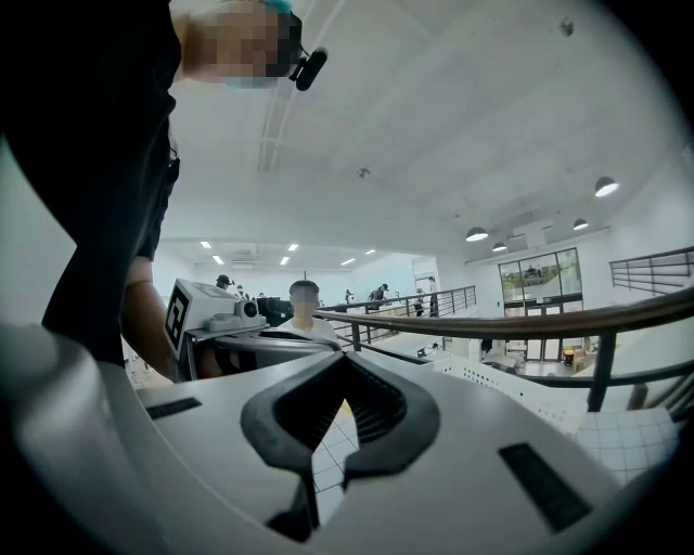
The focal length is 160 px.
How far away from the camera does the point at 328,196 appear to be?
2.949 meters

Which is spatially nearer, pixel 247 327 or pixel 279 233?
pixel 247 327

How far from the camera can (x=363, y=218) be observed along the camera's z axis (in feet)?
10.856

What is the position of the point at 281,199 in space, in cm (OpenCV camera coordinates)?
(-112.7, -127.5, 256.1)

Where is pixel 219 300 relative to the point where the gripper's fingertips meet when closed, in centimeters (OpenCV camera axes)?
(-12.8, -2.5, 4.0)

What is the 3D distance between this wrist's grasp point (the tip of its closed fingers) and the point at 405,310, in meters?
4.327

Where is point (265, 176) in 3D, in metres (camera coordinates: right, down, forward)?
(-1.421, -1.703, 2.419)

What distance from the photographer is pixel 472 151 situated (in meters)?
2.226

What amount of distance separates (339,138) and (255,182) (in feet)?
5.156

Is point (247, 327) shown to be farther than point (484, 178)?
No

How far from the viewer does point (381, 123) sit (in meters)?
1.892

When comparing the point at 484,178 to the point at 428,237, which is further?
the point at 428,237

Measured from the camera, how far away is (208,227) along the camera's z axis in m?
2.032

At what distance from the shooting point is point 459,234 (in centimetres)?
519.2

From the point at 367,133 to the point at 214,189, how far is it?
102.72 inches

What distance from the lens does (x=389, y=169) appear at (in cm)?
291.2

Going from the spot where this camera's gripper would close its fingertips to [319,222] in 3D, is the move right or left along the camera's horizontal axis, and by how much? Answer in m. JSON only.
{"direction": "left", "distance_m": 0.496}

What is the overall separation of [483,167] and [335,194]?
10.806 feet

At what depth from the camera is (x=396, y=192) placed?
142.58 inches

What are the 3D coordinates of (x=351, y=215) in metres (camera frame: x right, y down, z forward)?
(0.099, -1.189, 3.184)

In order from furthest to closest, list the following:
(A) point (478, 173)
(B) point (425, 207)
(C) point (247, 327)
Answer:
(B) point (425, 207) > (A) point (478, 173) > (C) point (247, 327)

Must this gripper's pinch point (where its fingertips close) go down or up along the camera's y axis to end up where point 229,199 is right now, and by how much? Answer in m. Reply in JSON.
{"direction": "up", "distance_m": 1.251}

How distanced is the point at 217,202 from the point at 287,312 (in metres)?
2.369

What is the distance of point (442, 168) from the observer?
279.4cm

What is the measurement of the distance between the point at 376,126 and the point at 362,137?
11.15 inches

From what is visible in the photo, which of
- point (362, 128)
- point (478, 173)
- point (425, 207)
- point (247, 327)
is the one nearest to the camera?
point (247, 327)

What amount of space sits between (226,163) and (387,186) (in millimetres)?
3270
